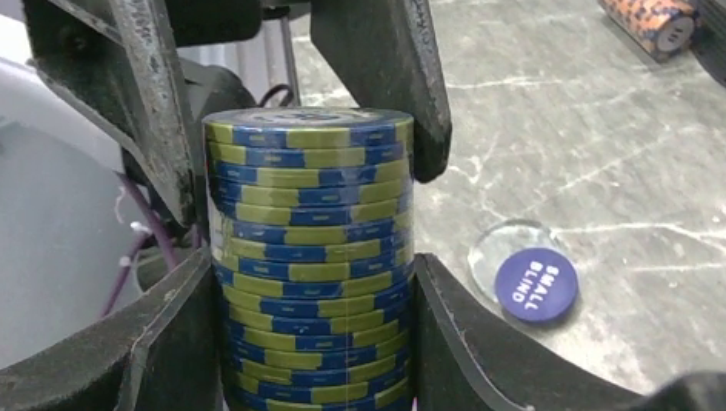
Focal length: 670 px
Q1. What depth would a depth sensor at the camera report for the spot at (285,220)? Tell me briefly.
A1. The depth is 11.1 cm.

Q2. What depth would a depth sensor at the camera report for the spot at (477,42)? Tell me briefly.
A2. The depth is 54.8 cm.

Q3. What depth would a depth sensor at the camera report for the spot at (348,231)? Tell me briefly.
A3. The depth is 11.2 cm.

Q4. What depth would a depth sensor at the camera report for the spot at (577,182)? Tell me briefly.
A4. The depth is 44.4 cm.

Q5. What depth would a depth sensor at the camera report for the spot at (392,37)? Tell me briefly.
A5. The depth is 13.3 cm.

